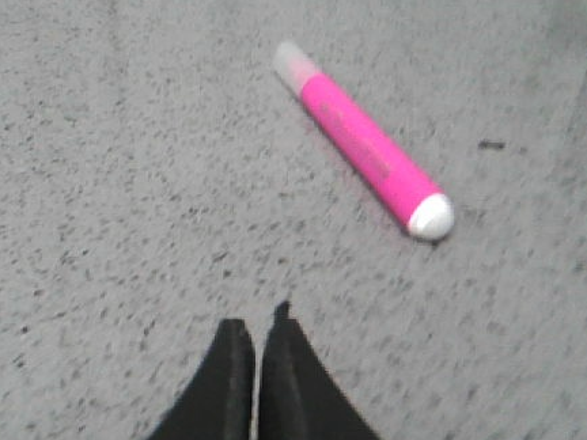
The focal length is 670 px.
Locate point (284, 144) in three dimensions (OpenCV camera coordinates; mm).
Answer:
(-3, -29, 260)

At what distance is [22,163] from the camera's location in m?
0.24

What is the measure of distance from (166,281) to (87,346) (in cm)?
3.0

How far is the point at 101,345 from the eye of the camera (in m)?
0.18

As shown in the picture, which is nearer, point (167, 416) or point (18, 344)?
point (167, 416)

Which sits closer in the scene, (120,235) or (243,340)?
(243,340)

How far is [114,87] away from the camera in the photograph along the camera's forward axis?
293 mm

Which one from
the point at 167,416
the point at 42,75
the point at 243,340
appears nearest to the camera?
the point at 167,416

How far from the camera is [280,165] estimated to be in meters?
0.25

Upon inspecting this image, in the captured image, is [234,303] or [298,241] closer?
[234,303]

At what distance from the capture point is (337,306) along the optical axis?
19.1 cm

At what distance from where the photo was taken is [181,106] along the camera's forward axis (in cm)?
28.1

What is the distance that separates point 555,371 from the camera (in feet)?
0.58

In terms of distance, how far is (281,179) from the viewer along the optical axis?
0.789 ft

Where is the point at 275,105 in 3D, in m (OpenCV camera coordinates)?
(-0.008, -0.050, 0.286)

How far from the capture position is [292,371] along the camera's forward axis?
0.310ft

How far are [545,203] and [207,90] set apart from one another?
0.15 meters

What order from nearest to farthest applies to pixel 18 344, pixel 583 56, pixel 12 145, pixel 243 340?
pixel 243 340
pixel 18 344
pixel 12 145
pixel 583 56

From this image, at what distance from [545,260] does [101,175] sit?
151 millimetres

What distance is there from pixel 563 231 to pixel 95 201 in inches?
6.09

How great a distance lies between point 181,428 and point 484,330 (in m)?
0.12

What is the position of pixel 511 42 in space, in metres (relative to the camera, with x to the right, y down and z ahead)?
(0.112, -0.091, 0.348)

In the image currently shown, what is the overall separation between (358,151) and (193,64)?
115 mm
